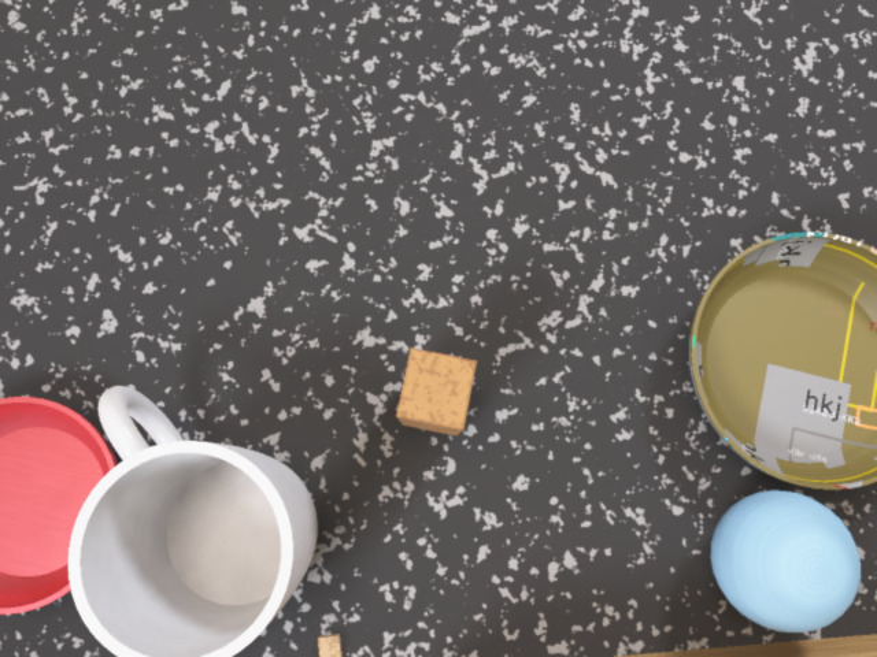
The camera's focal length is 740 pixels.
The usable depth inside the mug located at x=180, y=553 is 8cm.
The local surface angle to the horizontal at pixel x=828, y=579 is 11°.
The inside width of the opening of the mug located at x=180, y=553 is 7cm.
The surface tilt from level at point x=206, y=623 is 87°.
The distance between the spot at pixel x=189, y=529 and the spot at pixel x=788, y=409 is 28cm.
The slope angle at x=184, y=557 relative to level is 0°.
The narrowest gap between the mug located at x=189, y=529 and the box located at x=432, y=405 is 5cm.
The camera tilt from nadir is 10°.
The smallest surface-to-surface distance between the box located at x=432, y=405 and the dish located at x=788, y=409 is 10cm.
